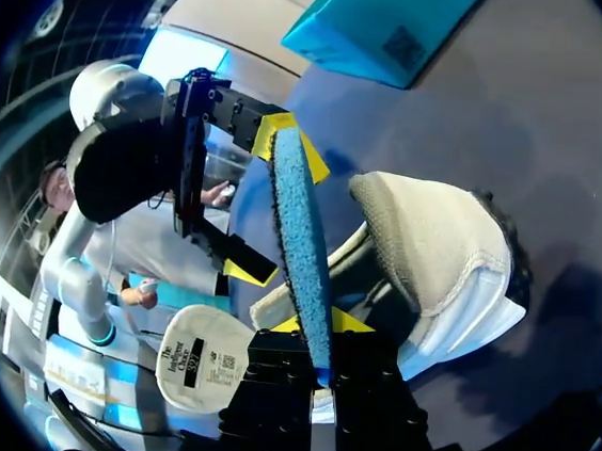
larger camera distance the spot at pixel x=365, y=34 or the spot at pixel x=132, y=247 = The spot at pixel x=132, y=247.
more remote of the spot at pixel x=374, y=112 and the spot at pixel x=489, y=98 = The spot at pixel x=374, y=112.
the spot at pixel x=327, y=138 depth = 35cm.
